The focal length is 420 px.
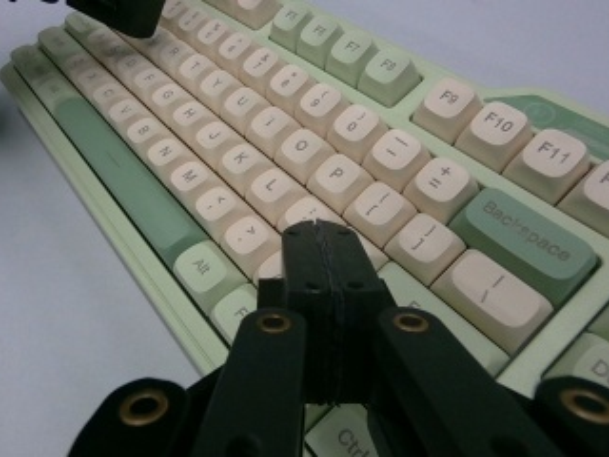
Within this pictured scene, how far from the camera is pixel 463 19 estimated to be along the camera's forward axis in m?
0.23

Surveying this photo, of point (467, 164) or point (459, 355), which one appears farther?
point (467, 164)

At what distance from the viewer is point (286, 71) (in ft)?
0.56

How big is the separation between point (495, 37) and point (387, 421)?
21.2cm

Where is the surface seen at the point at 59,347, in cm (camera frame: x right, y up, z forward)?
(-9.8, -4.8, 15.9)

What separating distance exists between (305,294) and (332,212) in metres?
0.07

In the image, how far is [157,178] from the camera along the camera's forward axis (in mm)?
166

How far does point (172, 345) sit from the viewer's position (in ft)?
0.50

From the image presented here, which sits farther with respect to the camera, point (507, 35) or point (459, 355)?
point (507, 35)

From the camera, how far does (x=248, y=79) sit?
0.18 m

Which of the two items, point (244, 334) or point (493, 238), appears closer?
point (244, 334)

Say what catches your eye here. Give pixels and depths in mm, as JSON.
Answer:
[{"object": "Backspace key", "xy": [526, 244], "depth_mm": 119}]

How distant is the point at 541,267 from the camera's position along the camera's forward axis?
0.12m

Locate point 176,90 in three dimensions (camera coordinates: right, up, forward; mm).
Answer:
(-59, 63, 185)

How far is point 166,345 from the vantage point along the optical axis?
15.3 cm

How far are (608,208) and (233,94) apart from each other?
5.41 inches

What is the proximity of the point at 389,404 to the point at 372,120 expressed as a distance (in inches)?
4.24

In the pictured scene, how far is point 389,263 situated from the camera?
0.421 feet
